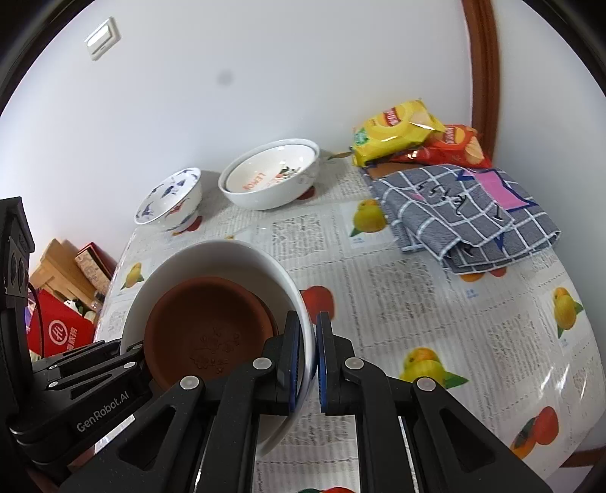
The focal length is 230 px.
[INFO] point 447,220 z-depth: 26 centimeters
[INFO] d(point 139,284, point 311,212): 37 centimeters
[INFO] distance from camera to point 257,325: 12 centimeters
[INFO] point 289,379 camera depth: 7 centimeters
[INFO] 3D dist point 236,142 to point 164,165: 20 centimeters
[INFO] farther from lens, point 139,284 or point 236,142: point 236,142
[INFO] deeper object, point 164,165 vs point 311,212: point 164,165
